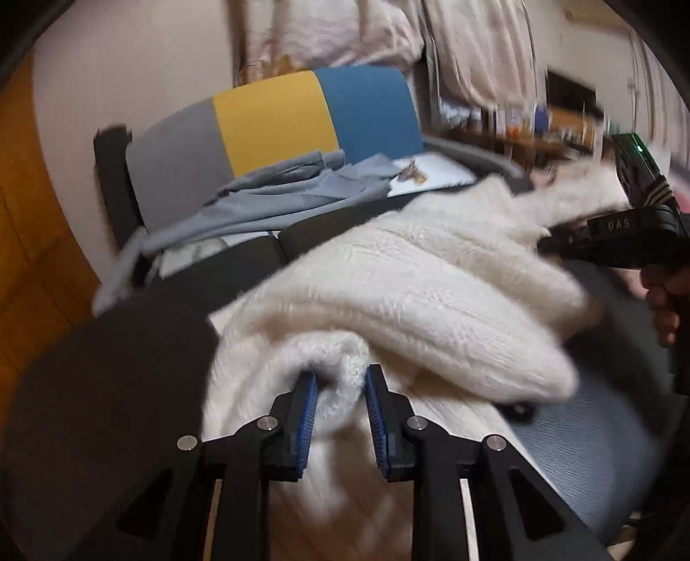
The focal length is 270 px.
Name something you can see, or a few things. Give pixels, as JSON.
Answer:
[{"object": "white sweater", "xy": [401, 294]}]

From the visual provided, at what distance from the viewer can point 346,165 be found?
2.686 ft

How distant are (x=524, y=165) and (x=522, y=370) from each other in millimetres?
1315

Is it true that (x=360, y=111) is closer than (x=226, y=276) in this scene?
No

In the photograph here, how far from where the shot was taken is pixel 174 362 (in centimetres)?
23.7

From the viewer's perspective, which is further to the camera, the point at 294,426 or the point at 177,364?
the point at 177,364

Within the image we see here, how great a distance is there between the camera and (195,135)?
2.198 ft

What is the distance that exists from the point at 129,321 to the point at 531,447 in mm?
485

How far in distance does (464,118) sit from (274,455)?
1.537 meters

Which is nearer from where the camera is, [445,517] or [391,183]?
[445,517]

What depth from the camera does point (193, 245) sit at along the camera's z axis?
634 millimetres

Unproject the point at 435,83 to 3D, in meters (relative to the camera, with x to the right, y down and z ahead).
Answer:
(0.475, -1.072, 0.921)

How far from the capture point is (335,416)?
0.106 metres

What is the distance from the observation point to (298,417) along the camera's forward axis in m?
0.080

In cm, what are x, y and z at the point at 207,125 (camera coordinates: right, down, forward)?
(-44.4, -58.7, 67.0)

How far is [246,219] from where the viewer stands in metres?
0.649

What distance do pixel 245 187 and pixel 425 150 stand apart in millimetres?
737

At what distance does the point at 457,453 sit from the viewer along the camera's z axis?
64 millimetres
